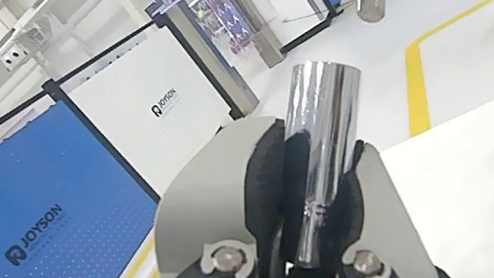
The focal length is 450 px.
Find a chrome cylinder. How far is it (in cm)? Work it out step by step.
Location: (323, 92)
Endpoints: (311, 268), (325, 62)
Size in the image = sqrt((325 - 311)^2 + (268 - 62)^2) = 206 px
Physical size: about 5.3 cm
Depth = focal length * physical size / size in the image = 450 * 5.3 / 206 = 11.6 cm
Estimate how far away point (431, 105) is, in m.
2.115
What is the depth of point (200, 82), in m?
3.946
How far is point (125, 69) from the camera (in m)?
3.212
